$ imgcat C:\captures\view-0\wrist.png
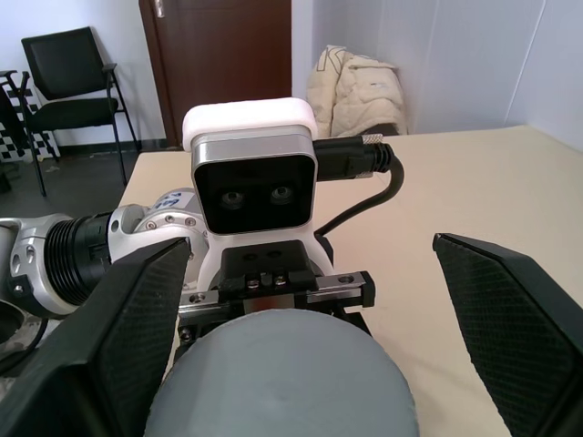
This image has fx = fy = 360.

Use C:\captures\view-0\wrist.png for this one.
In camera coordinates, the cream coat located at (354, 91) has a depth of 1164 mm.
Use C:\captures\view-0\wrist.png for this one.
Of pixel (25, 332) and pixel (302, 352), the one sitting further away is pixel (25, 332).
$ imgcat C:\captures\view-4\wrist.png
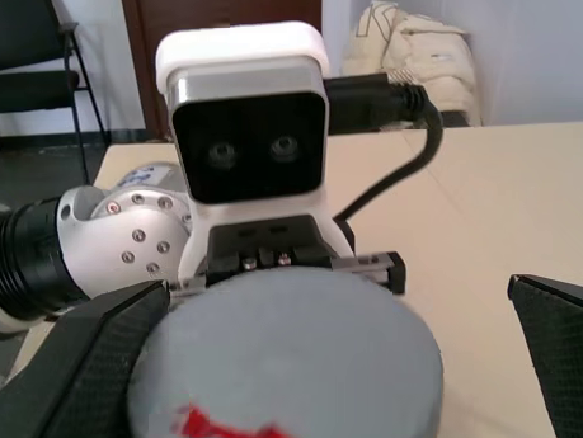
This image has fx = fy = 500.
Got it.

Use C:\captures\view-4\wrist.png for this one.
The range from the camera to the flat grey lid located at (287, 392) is 70 mm.
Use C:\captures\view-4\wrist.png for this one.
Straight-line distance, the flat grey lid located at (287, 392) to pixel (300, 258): 67 mm.
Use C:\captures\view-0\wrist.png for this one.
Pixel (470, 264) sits 84 mm from the camera.
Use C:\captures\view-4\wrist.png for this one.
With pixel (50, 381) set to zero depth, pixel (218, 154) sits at 73 mm.
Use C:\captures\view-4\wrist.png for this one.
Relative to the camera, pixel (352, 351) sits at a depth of 76 mm.
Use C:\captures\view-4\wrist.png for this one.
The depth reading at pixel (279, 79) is 127 mm.
